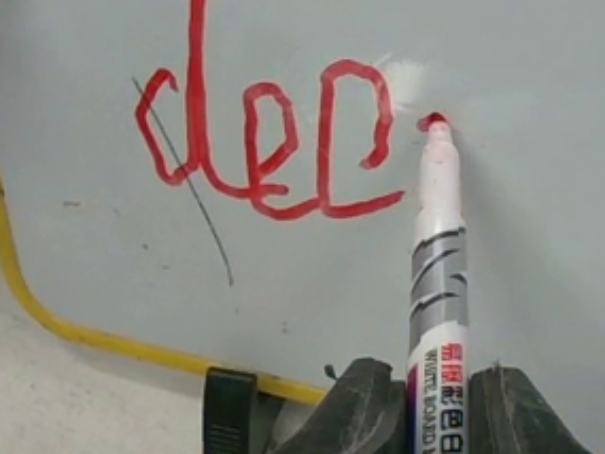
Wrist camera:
Quick sanity check: pixel <472, 393> more than 260 millimeters out from the camera? Answer: No
How far away does pixel <219, 342> sit from the point where this was shot? Answer in mm. Just the number. Answer: 253
Depth reading at pixel <321, 136>? Answer in mm. Just the number. Answer: 210
I'm wondering how far pixel <472, 393> is from pixel <398, 126>. Answer in mm. Just the number. Answer: 85
What distance is pixel <555, 73> from the camera at? Answer in mm. Just the number. Answer: 179
At what distance from the camera does pixel <398, 126> appear? Answer in mm. Just the number. Answer: 201
